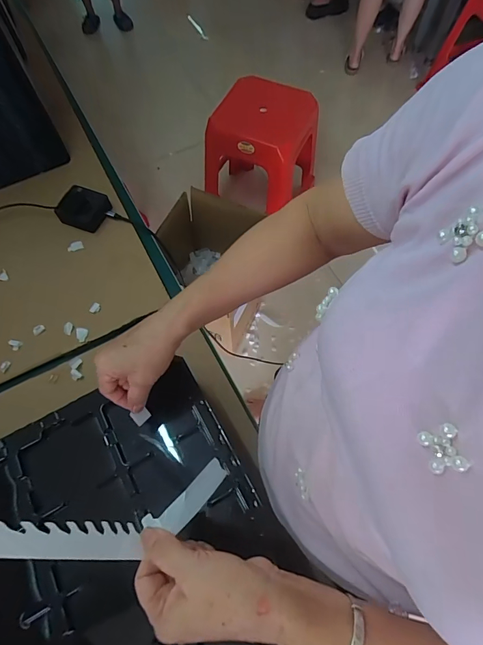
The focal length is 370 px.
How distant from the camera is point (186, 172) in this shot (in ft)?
6.567

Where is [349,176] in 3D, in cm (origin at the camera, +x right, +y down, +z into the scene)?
(8.5, -11.4, 29.3)

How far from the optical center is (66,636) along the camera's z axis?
36.4cm

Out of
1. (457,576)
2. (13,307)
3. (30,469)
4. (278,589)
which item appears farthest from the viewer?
(13,307)

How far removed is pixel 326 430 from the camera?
28.7 cm

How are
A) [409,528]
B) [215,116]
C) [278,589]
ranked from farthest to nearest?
[215,116] → [278,589] → [409,528]

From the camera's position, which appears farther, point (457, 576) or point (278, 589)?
point (278, 589)

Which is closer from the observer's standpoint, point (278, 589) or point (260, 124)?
point (278, 589)

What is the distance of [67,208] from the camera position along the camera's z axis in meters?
0.718

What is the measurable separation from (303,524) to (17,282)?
25.23 inches

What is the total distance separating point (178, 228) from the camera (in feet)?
3.993

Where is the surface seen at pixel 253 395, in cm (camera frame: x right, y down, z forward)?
(4.2, 25.8, 131.5)

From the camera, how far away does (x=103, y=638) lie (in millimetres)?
371

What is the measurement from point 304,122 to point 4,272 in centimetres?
111.9

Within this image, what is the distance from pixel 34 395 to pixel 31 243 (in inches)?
11.88

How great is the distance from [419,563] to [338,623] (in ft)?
0.346

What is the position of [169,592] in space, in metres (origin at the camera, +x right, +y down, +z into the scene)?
(-0.052, 0.196, 0.272)

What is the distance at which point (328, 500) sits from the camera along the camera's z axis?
0.300 meters

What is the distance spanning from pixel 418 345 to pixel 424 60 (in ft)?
8.155

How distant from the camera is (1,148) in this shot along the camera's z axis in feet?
2.482

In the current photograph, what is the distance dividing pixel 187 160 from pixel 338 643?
2.048 metres

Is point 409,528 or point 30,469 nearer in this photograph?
point 409,528

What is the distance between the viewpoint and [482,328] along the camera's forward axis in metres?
0.173
